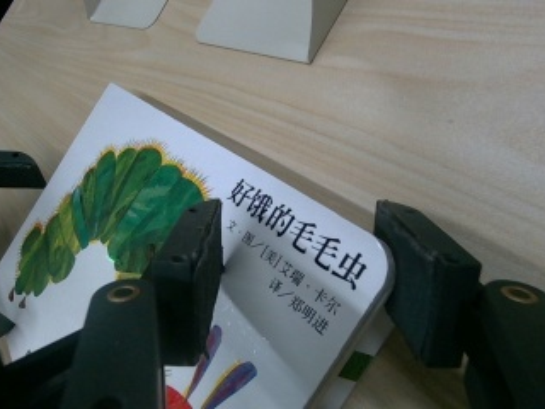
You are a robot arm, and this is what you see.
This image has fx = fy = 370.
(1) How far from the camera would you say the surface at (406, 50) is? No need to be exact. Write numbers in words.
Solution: Thirteen centimetres
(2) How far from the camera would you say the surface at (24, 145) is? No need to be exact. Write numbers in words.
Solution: Twenty-seven centimetres
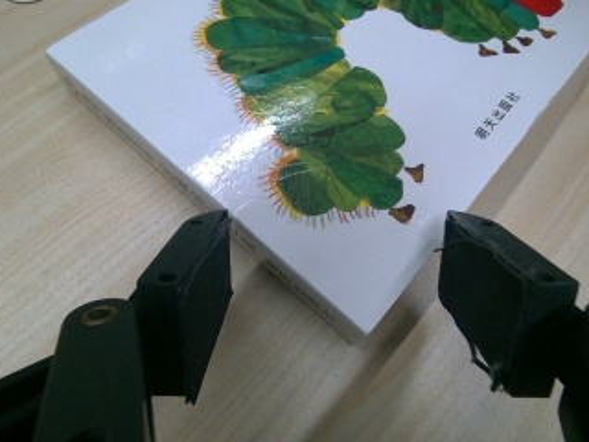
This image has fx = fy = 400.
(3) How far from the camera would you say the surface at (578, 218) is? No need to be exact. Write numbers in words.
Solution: Thirteen centimetres
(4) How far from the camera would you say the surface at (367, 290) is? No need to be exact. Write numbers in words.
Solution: Nine centimetres
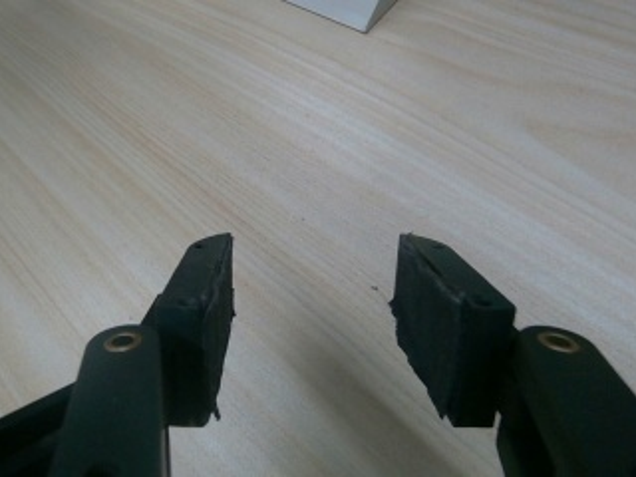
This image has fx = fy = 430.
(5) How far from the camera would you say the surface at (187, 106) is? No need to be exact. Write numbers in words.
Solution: Nineteen centimetres
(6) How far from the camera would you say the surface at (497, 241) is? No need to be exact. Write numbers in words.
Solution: Fifteen centimetres
